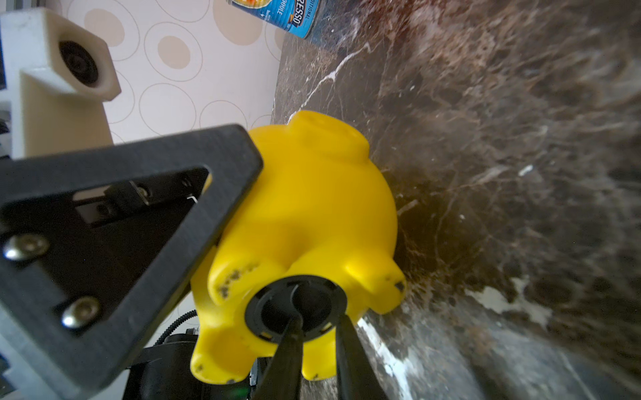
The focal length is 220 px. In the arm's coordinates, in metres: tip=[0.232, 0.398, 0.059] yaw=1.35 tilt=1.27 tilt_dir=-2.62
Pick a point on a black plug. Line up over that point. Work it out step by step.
Black plug: at (254, 312)
Going straight down, the gripper lands at: (320, 326)
Gap right in the picture ≈ 0.005 m, ignoring height (the point only appears left of the landing spot because of the viewpoint)
Gap up in the picture ≈ 0.007 m
Picture right, in the arm's axes = (cos(yaw), sin(yaw)) = (cos(1.35), sin(1.35)) = (0.219, 0.976)
Picture up, in the arm's axes = (-sin(yaw), cos(yaw)) = (-0.976, 0.219)
Move = gap right * picture right + gap up * picture up = 0.005 * (0.219, 0.976) + 0.007 * (-0.976, 0.219) = (-0.006, 0.006) m
Target = tip + move = (0.232, 0.398) + (-0.006, 0.006) = (0.226, 0.404) m
Distance to move = sqrt((-0.006)^2 + 0.006^2) = 0.008 m
Lined up to begin with (within 0.02 m)? 0.008 < 0.02, so yes
